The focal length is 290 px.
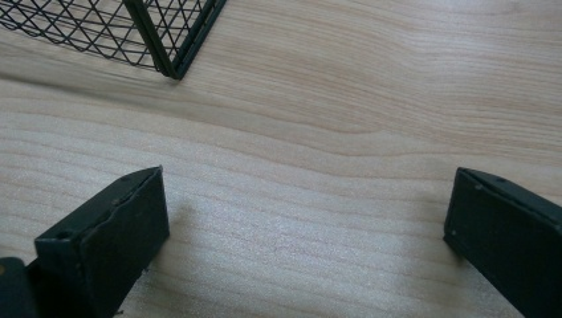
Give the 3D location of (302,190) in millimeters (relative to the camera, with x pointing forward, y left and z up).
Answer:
(103, -8, -11)

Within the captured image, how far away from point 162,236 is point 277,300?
0.040m

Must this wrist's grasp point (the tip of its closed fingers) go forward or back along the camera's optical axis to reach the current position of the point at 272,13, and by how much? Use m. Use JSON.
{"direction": "forward", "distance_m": 0.032}

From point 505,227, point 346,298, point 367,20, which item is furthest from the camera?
point 367,20

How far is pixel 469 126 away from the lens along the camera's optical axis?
0.114 meters

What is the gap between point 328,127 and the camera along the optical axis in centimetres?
11.4

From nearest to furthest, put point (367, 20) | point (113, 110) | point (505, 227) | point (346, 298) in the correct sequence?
point (505, 227) → point (346, 298) → point (113, 110) → point (367, 20)

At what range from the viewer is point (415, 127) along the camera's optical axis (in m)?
0.114

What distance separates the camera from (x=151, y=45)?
0.345ft

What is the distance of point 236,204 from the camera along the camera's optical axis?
101mm

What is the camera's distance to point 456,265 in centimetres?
9.1

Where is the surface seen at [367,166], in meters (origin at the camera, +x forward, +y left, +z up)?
(0.107, -0.032, -0.003)

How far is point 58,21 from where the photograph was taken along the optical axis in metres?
0.142

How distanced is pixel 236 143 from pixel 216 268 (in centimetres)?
4.5

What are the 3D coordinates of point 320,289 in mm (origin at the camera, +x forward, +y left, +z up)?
(89, -12, -40)

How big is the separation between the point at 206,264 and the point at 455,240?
77 mm

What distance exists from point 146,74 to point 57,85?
0.126 feet

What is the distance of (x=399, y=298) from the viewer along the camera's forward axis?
0.286 feet

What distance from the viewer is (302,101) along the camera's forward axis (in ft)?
0.394

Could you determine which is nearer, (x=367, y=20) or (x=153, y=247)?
(x=153, y=247)

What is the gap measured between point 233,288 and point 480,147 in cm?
10.4

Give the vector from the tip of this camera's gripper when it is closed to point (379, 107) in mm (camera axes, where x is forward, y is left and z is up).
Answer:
(6, -32, 27)

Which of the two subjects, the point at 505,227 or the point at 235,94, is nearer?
the point at 505,227

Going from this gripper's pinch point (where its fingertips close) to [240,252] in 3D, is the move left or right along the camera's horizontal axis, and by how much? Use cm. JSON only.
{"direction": "left", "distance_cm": 2.2}

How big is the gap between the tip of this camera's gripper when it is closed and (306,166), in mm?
7

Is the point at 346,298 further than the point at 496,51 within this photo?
No

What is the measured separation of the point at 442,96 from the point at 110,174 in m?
0.136
